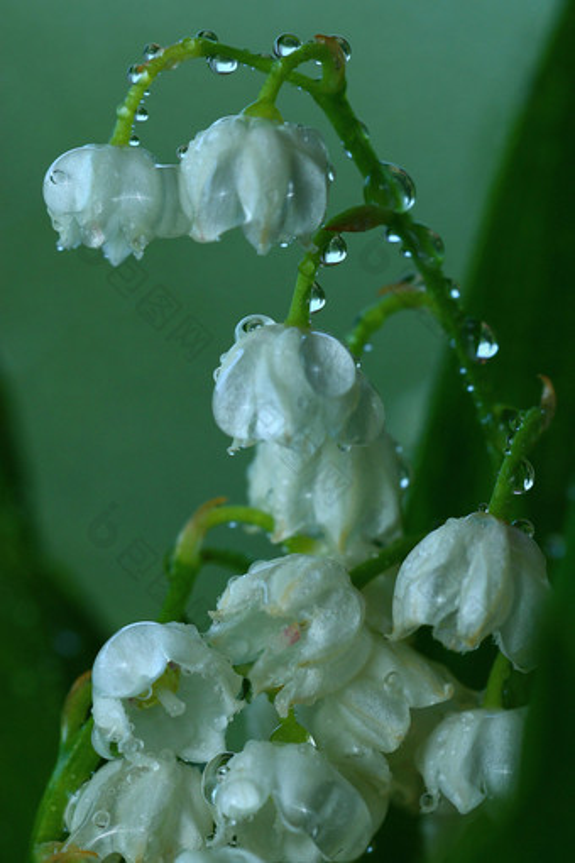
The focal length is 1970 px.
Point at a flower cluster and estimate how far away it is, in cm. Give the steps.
Location: (193, 190)
Edges: (48, 207), (325, 173)
Apparent size = sqrt((325 - 48)^2 + (207 - 173)^2) = 279 px
Actual size: about 1.4 cm
Distance from the camera = focal length * actual size / apparent size = 1970 * 1.4 / 279 = 9.9 cm
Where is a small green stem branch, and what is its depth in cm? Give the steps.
Location: (239, 56)
Edges: (129, 90), (342, 56)
Apparent size = sqrt((342 - 129)^2 + (90 - 56)^2) = 216 px
Actual size: about 1.1 cm
Distance from the camera = focal length * actual size / apparent size = 1970 * 1.1 / 216 = 10.0 cm
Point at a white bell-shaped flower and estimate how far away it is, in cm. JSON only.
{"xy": [293, 390], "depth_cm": 9.8}
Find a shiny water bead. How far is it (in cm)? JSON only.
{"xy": [215, 775], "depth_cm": 9.7}
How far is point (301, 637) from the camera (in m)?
0.10
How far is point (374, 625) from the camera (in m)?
0.10
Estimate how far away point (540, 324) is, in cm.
13.2
